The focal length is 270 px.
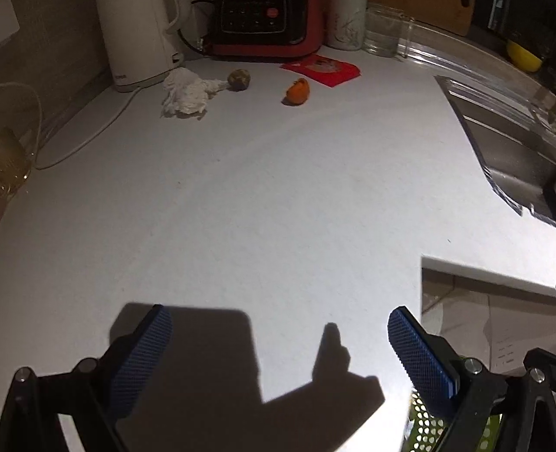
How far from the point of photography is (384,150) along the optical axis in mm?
265

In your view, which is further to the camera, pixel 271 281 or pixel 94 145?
pixel 94 145

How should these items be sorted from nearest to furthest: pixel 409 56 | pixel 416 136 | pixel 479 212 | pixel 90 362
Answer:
pixel 90 362, pixel 479 212, pixel 416 136, pixel 409 56

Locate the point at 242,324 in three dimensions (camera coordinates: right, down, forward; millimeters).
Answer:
(-23, 62, 162)

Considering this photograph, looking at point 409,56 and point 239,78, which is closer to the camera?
point 239,78

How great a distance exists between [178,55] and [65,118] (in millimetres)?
247

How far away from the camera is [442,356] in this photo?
70 mm

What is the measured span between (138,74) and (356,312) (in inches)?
19.27

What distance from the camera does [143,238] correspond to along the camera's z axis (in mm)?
203

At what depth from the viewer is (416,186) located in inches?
9.17

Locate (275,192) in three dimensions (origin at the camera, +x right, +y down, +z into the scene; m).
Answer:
(-0.002, -0.029, 0.228)

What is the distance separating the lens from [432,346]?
76 millimetres

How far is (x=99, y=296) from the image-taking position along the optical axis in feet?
0.564

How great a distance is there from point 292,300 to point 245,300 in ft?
0.104

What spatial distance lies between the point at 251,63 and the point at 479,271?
0.470 meters

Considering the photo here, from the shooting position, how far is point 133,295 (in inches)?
6.83

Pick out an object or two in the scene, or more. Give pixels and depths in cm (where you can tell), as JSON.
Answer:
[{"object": "red cooker", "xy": [269, 8], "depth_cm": 34.3}, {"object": "red packet", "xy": [321, 69], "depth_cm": 38.2}, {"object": "white kettle", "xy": [139, 21]}]

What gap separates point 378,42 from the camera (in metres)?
0.469
